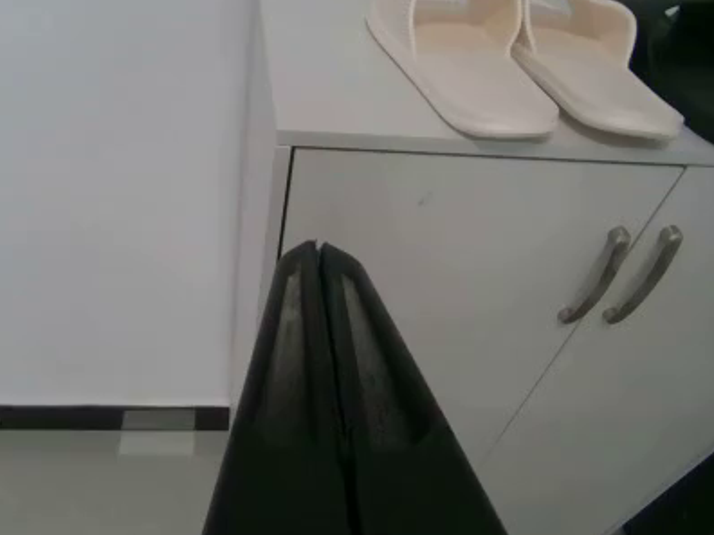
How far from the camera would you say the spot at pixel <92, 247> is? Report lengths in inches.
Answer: approx. 23.2 in
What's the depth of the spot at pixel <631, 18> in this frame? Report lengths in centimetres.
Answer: approx. 37.2 cm
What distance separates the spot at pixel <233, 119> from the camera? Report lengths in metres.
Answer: approx. 0.520 m
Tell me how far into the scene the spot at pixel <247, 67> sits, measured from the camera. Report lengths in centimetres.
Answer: approx. 49.4 cm
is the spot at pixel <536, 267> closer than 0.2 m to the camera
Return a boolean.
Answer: false
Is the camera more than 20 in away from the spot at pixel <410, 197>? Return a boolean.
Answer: false
